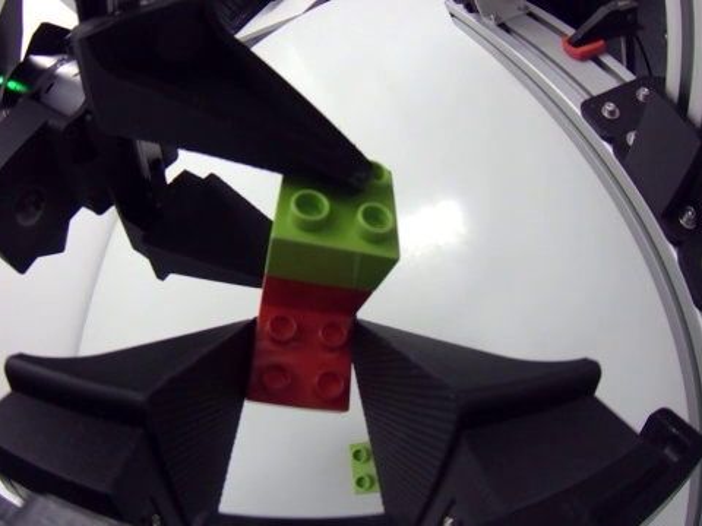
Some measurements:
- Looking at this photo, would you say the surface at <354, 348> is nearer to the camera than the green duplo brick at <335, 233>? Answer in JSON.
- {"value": false}
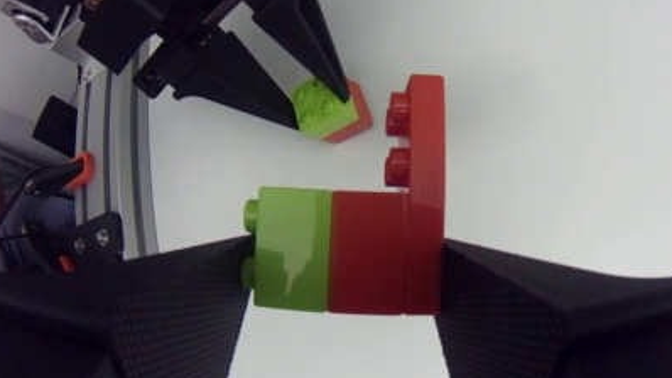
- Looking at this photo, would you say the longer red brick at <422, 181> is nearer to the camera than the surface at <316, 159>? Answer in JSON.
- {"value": true}
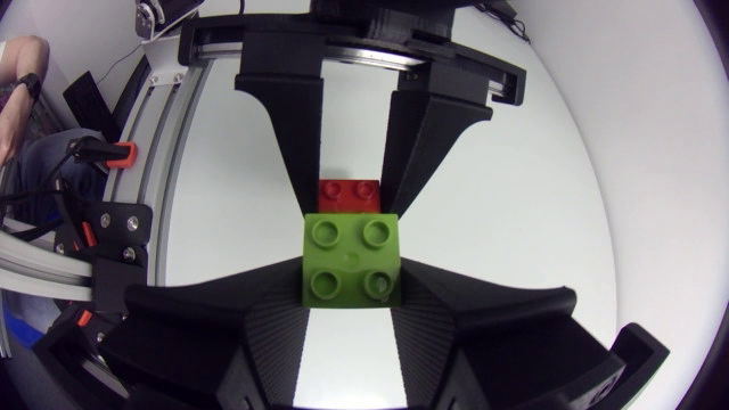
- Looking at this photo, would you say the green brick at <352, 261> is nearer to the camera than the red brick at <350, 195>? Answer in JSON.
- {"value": true}
